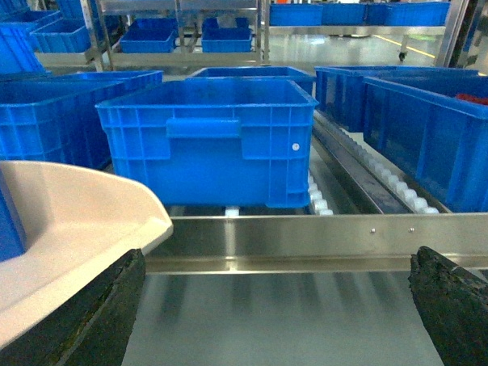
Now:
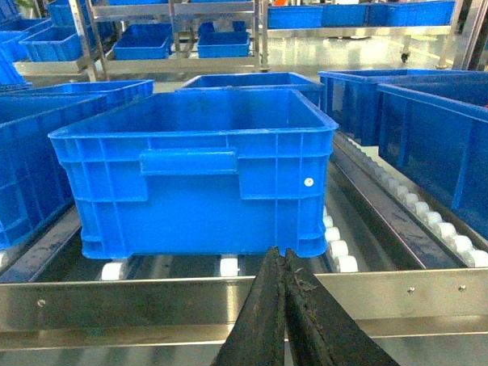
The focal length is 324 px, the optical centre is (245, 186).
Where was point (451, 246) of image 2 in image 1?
[410, 205]
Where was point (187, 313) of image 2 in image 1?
[199, 245]
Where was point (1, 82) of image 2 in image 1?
[25, 70]
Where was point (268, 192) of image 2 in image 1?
[264, 154]
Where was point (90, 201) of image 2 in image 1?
[124, 159]
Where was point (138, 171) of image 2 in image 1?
[163, 135]
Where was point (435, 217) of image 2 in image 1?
[402, 186]
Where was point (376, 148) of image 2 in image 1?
[362, 134]
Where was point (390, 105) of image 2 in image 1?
[372, 95]
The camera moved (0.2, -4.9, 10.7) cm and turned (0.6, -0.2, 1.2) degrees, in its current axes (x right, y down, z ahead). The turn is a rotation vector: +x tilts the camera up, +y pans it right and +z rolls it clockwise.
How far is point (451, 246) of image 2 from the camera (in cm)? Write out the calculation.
Same point in image 1: (410, 205)
Lens distortion: small
With the camera's turn undone = (410, 205) rotated by (-0.6, 0.2, -1.2) degrees = (412, 205)
Parallax in y = 205 - 246 = -41 px
Pixels from centre = 205 - 186 = 19 px
Depth = (focal length * move down - pixels from centre * move ahead) / parallax = (324 * (-4.9) - 19 * 10.7) / (-41) = (-1587.6 - 203.3) / (-41) = -1790.9 / (-41) = 43.7 cm
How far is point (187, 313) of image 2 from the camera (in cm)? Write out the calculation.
Same point in image 1: (199, 245)
Lens distortion: small
With the camera's turn undone = (199, 245) rotated by (-0.6, 0.2, -1.2) degrees = (201, 249)
Parallax in y = 249 - 313 = -64 px
Pixels from centre = 249 - 186 = 63 px
Depth = (focal length * move down - pixels from centre * move ahead) / parallax = (324 * (-4.9) - 63 * 10.7) / (-64) = (-1587.6 - 674.1) / (-64) = -2261.7 / (-64) = 35.3 cm
